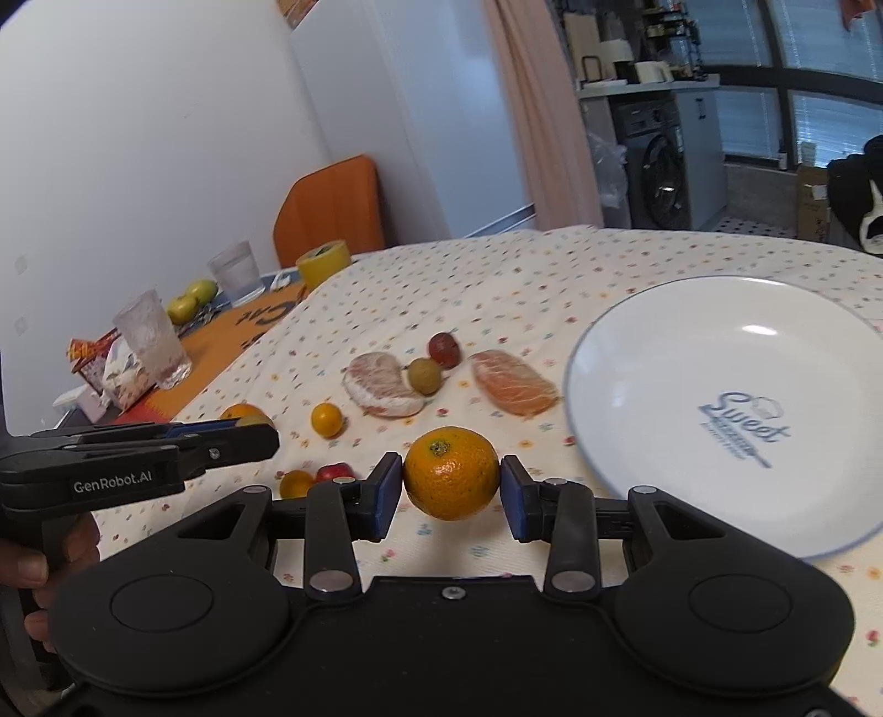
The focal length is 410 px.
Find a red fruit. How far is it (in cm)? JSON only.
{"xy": [442, 347], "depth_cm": 30.6}
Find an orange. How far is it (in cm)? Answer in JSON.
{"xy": [452, 466], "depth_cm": 12.8}
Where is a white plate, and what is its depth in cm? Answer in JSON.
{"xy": [737, 394], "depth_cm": 19.7}
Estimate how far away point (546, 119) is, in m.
1.036
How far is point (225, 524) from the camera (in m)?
0.075
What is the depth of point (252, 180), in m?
1.149
